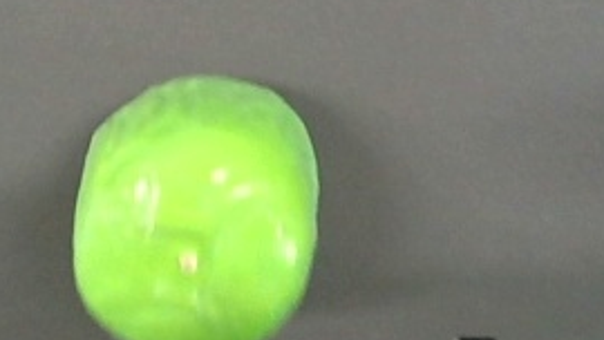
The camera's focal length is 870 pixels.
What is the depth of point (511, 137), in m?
0.276
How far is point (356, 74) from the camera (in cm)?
27.3
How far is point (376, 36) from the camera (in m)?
0.271
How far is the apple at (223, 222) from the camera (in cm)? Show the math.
True size ~ 6.3 cm
Opposite edges: (75, 216), (317, 226)
Size in the image = sqrt((317 - 75)**2 + (226 - 216)**2) = 242 px
Distance from the camera = focal length * true size / size in the image = 870 * 6.3 / 242 = 22.6 cm
